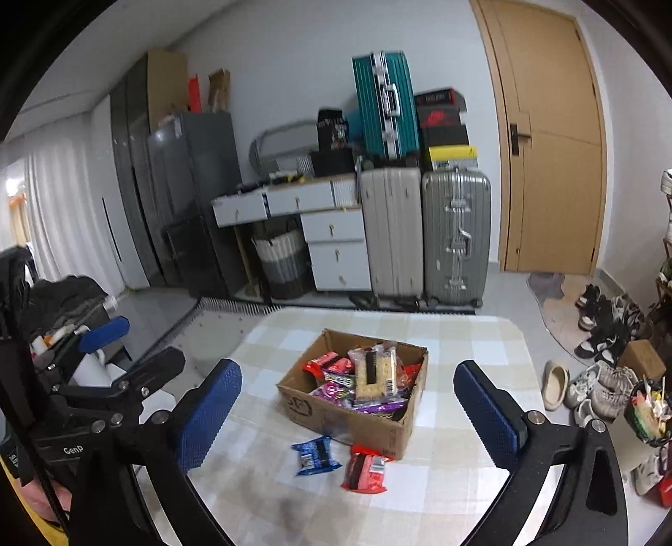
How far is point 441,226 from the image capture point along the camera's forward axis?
1195 mm

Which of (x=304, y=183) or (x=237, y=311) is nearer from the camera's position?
(x=304, y=183)

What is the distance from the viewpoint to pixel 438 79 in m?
1.265

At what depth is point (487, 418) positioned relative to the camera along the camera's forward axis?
70 millimetres

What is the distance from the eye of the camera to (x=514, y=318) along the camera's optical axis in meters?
1.177

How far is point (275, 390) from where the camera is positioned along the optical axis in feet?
1.535

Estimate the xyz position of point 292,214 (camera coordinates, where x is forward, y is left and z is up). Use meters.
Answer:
(1.473, 0.255, 0.339)

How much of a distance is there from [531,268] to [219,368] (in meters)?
2.169

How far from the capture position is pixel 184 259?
1.818 meters

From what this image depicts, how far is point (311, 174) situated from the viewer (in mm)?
1406

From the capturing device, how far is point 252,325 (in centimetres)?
147.3

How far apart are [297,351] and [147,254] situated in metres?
2.341

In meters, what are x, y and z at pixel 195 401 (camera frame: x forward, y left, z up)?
(0.073, 0.050, -0.044)

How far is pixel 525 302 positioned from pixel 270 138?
2.058 meters

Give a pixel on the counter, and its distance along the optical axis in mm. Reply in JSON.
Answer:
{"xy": [462, 336], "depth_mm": 512}

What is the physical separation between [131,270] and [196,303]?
1321 mm

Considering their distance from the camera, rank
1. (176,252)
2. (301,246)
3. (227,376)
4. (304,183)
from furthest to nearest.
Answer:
1. (176,252)
2. (301,246)
3. (304,183)
4. (227,376)

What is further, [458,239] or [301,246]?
[301,246]
